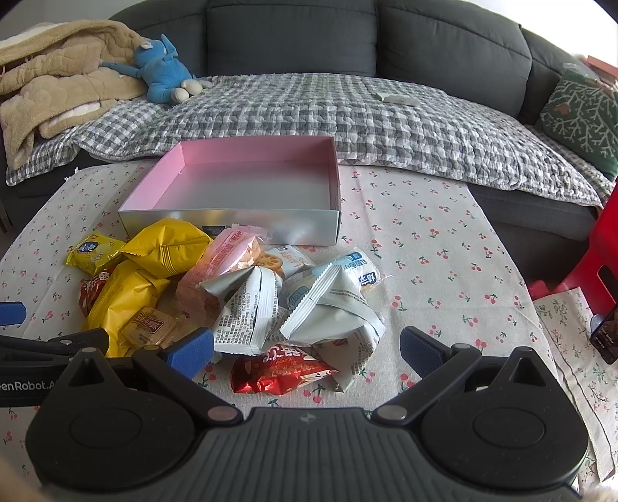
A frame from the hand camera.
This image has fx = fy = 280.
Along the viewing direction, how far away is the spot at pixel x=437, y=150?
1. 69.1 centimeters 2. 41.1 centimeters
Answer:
2.
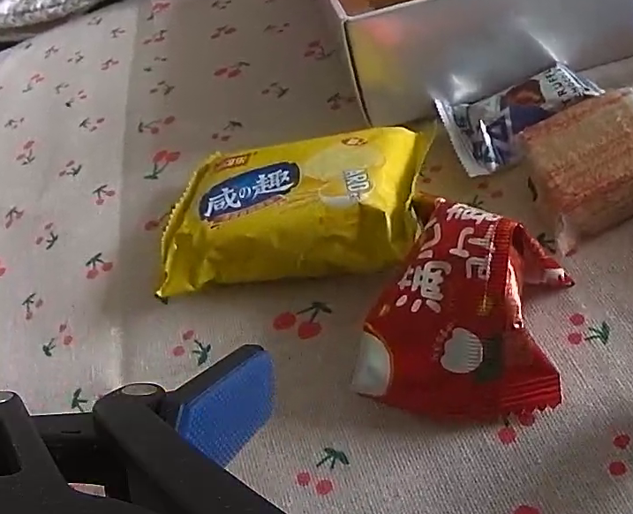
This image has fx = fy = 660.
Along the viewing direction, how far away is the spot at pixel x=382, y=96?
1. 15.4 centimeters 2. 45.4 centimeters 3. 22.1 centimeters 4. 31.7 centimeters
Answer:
3.
